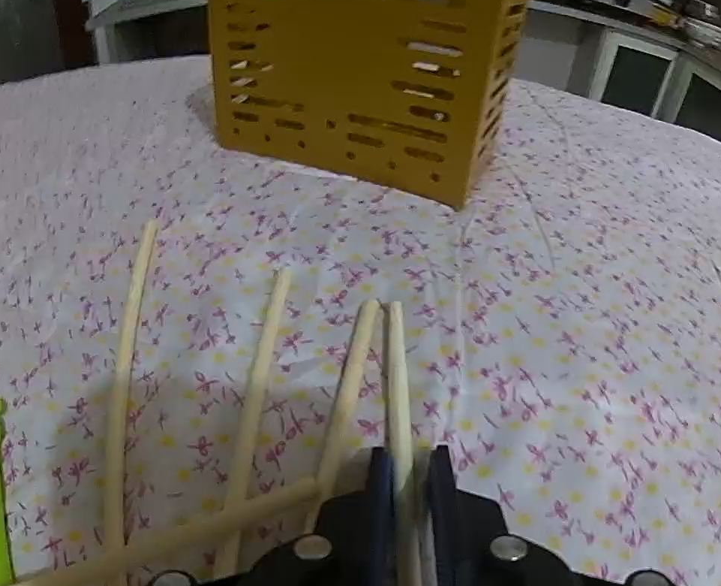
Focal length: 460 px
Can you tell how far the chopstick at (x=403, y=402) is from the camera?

13.8 cm

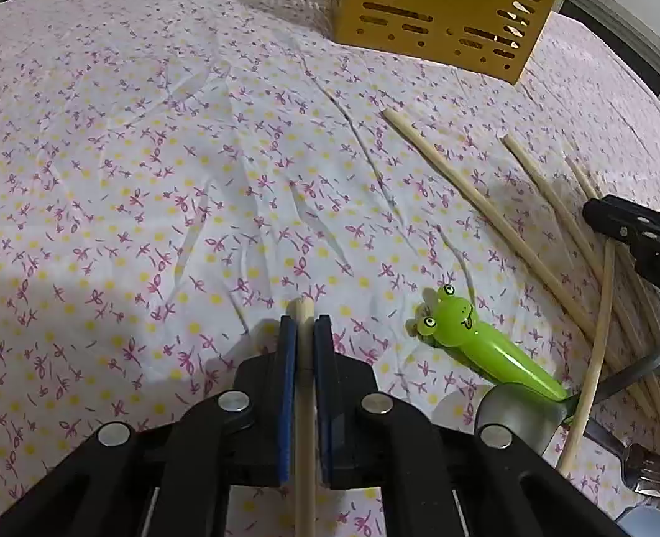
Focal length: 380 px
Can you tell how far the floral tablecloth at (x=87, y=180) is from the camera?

14.2 cm

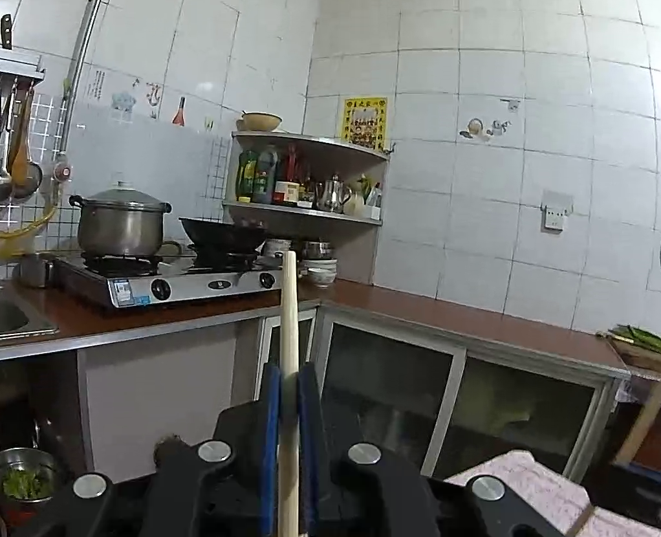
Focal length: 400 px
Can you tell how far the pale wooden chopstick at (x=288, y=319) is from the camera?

13.3 cm

